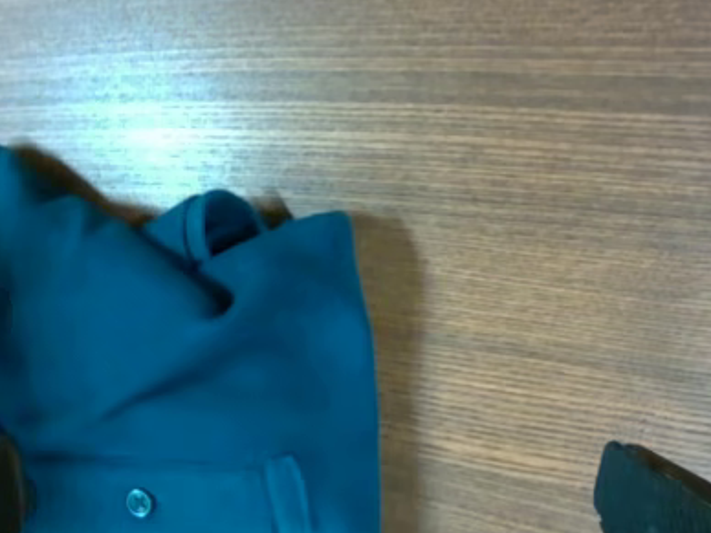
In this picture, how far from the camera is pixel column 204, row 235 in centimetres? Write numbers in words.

twenty-three centimetres

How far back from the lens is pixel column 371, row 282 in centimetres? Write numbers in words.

twenty-six centimetres

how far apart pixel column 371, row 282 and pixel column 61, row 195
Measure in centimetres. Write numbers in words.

sixteen centimetres

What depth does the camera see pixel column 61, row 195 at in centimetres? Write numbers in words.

twenty-eight centimetres

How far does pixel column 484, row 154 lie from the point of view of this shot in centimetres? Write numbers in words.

twenty-four centimetres

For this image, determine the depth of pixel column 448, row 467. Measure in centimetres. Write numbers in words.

twenty-six centimetres

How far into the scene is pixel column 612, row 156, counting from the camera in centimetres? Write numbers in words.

twenty-three centimetres

